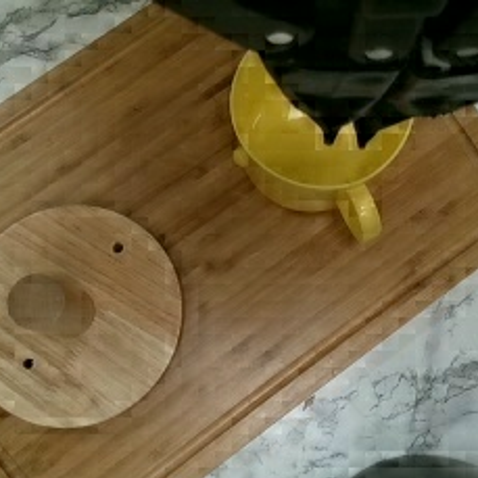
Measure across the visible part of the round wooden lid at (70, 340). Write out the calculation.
Physical size ≈ 14.0 cm
Edge pixels: (70, 207), (70, 426)
Size in pixels = 426 - 207 = 219 px
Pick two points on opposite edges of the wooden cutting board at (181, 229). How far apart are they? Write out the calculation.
Physical size ≈ 29.6 cm
Edge pixels: (66, 63), (299, 399)
Size in pixels = sqrt((299 - 66)^2 + (399 - 63)^2) = 409 px
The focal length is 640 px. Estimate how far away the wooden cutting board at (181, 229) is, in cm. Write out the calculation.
Depth = focal length * physical size / size in pixels = 640 * 29.6 / 409 = 46.3 cm
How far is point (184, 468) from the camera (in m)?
0.418
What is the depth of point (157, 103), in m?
0.468
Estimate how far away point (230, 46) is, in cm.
47.5
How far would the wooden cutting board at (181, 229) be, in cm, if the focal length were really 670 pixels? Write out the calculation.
Depth = focal length * physical size / size in pixels = 670 * 29.6 / 409 = 48.5 cm
